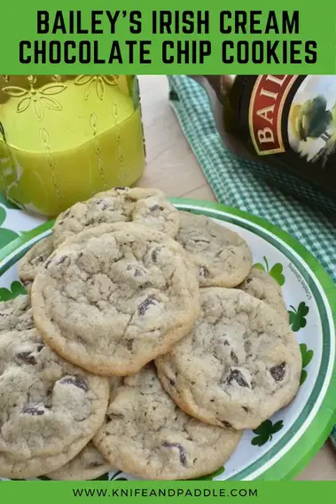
What depth would a depth sensor at the camera report for the chocolate chip cookie @ <116, 297>? [m] Just the number. Answer: 0.372
Which is the closer of the two, the spot at pixel <231, 279> or the spot at pixel <117, 107>? Answer: spot at pixel <231, 279>
how far away is the spot at pixel <65, 407> from the camera in this shot
[m] Just the number. Answer: 0.355
Distance of the spot at pixel <29, 329> from the lens? [m] Just the number. Answer: 0.381
Tell me the distance between the chocolate chip cookie @ <116, 297> and the spot at pixel <65, 407>. [m] Just the number. Answer: 0.055
